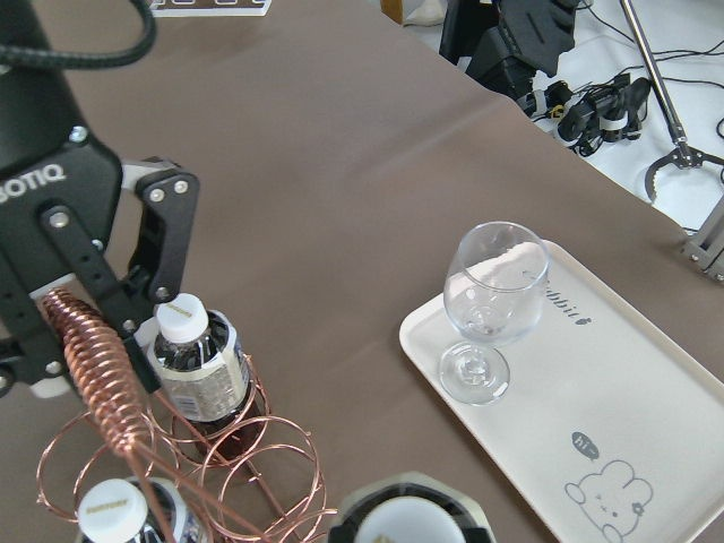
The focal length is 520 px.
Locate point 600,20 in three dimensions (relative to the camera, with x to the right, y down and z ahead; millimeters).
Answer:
(483, -509, 1066)

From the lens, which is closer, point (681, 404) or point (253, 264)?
point (681, 404)

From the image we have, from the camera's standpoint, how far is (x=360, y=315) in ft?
1.918

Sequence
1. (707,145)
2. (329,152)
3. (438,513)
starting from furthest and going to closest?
(707,145), (329,152), (438,513)

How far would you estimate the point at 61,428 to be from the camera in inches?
20.84

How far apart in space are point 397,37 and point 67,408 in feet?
2.441

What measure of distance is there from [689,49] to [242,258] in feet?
3.078

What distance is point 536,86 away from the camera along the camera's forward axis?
90.5 centimetres

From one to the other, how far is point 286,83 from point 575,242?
0.513 meters

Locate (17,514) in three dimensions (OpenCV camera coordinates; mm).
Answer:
(-323, 229, 486)

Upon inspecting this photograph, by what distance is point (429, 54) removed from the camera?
861mm

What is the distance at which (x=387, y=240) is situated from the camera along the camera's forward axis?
643 mm

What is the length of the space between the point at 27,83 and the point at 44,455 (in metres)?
0.443

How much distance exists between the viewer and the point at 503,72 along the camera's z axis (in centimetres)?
84.4

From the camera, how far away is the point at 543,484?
0.466 metres

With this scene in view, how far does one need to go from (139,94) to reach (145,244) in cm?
73.4

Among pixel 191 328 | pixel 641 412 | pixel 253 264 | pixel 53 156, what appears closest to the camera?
pixel 53 156

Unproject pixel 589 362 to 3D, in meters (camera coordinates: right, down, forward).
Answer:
(0.229, 0.094, 0.530)

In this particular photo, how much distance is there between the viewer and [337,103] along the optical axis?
80.6 cm

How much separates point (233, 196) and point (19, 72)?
54.1 cm

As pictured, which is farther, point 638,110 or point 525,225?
point 638,110

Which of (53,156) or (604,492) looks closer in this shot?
(53,156)

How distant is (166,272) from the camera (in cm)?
22.4
